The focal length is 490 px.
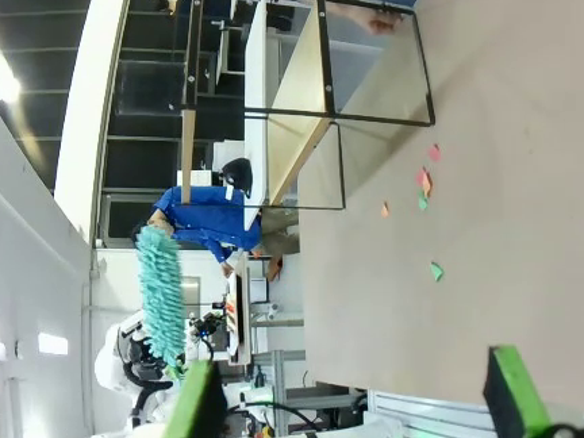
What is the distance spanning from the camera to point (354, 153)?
96.5cm

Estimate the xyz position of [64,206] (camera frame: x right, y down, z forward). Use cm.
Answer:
(-250.9, -14.9, 494.7)

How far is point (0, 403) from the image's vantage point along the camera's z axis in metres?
2.756

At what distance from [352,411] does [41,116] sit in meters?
4.508

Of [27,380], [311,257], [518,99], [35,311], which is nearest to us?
[518,99]

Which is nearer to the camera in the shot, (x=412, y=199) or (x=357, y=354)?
(x=412, y=199)

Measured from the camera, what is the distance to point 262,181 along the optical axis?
2225mm

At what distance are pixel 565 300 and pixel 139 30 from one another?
221.22 inches

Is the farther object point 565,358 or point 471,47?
point 471,47

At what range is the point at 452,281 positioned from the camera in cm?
60.4

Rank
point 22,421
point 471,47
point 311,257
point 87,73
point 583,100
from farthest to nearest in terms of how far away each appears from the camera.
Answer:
point 87,73
point 22,421
point 311,257
point 471,47
point 583,100

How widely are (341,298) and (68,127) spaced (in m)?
4.851

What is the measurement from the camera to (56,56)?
4.913m

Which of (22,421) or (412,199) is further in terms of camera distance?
(22,421)

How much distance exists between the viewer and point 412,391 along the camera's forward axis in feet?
2.281

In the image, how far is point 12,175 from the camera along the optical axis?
10.624 ft

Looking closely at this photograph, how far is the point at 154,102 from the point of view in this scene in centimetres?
507.5

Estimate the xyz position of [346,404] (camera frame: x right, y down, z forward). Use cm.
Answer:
(27.7, 97.4, 240.5)

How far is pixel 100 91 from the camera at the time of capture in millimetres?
5029

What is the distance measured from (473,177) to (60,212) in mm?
4686

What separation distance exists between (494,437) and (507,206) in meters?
0.437

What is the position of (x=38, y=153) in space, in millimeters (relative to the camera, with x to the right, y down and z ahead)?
(-2820, -730, 4863)

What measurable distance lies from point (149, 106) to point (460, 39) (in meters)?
4.933
